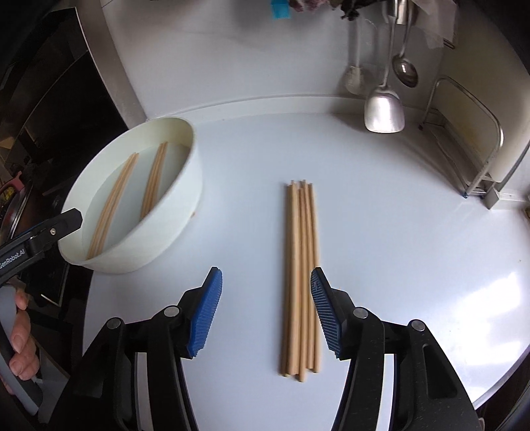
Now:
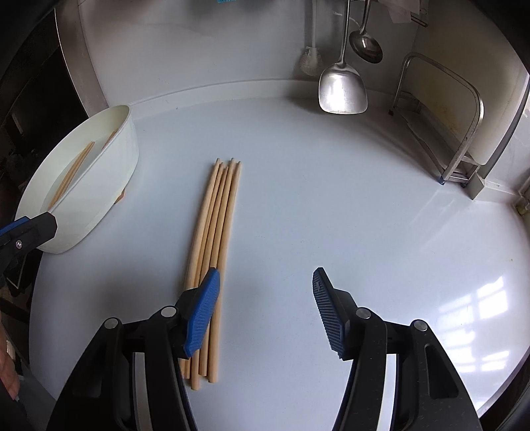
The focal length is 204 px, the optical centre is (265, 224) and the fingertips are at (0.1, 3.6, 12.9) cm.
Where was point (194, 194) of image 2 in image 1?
[276, 215]
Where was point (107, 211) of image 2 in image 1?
[180, 231]
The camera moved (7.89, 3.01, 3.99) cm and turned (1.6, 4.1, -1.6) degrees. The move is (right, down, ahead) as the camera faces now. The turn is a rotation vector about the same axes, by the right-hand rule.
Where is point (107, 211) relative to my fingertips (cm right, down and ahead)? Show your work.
Same point in image 1: (180, 231)
Lens distortion: too large to triangulate
Estimated depth ≈ 20.7 cm
Right of the camera ≈ -20.8 cm
Down from the camera ≈ -1.8 cm
Offset = (right, down, depth) − fingertips = (-20.8, -1.8, 20.7) − (0.1, 3.6, 12.9) = (-20.9, -5.4, 7.8) cm
Between the fingers? no
